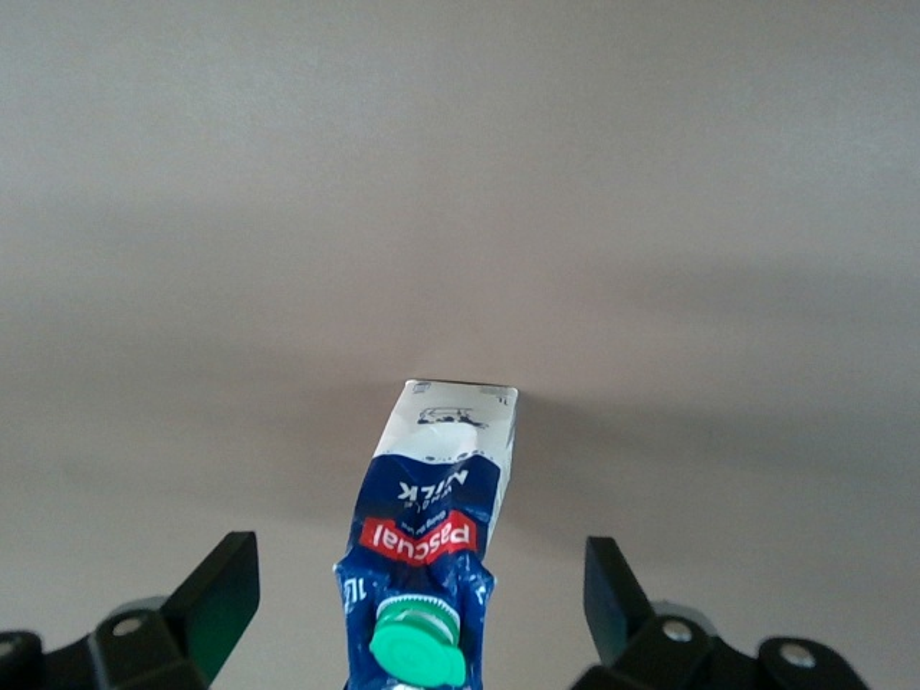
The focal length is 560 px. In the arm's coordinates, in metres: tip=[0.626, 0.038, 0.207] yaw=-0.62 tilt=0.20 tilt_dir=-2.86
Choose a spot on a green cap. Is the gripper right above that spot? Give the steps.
Green cap: at (417, 631)
Where the gripper would land: (483, 352)
Error right in the picture ≈ -0.007 m
Error up in the picture ≈ -0.043 m
Picture right, in the arm's axes = (cos(yaw), sin(yaw)) = (cos(-0.62), sin(-0.62)) = (0.814, -0.581)
Picture up, in the arm's axes = (-sin(yaw), cos(yaw)) = (0.581, 0.814)
Move = error right × picture right + error up × picture up = -0.007 × (0.814, -0.581) + (-0.043) × (0.581, 0.814) = (-0.031, -0.031) m
New position = tip + move = (0.626, 0.038) + (-0.031, -0.031) = (0.595, 0.007) m
Length of the move = √((-0.031)² + (-0.031)²) = 0.044 m
Lined up (within 0.02 m)? 0.044 ≥ 0.02, so no
